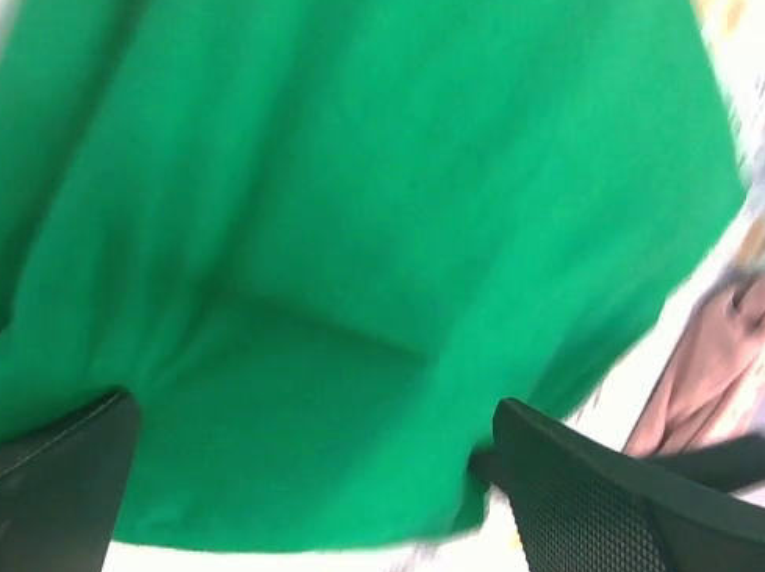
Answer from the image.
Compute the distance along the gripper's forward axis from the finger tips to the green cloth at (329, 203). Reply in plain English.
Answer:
Looking down the gripper's axis, the fingertips are behind the green cloth by 1.7 inches.
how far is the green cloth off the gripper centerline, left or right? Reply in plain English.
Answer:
Relative to the jaws, the side-to-side position of the green cloth is 0.2 inches right.
